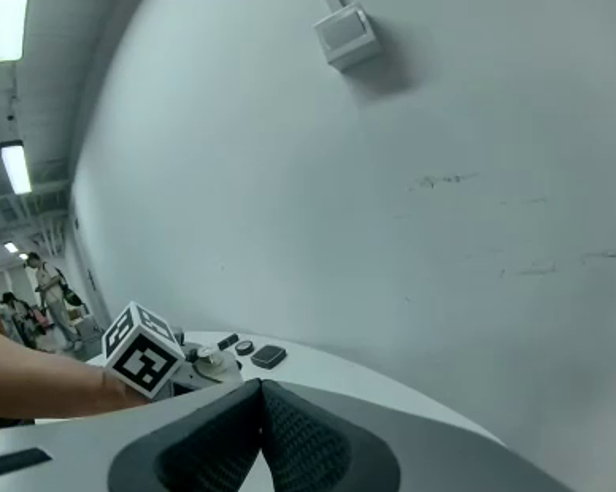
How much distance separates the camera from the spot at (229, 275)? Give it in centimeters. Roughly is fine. 68 cm
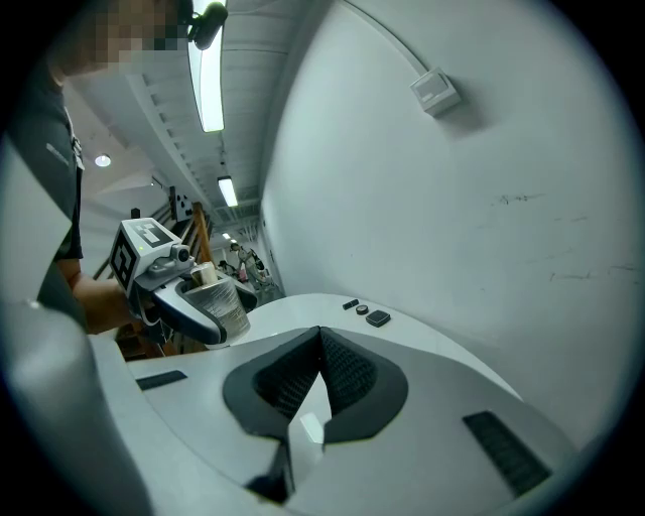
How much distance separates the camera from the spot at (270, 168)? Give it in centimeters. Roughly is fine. 168 cm
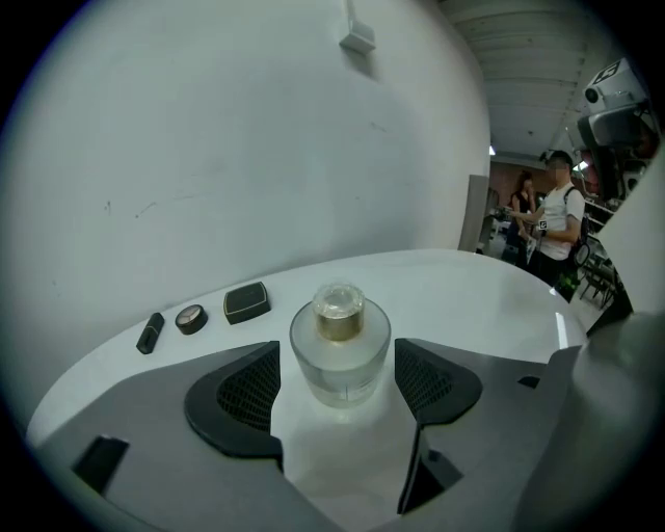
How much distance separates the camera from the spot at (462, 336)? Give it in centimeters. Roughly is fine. 16 cm
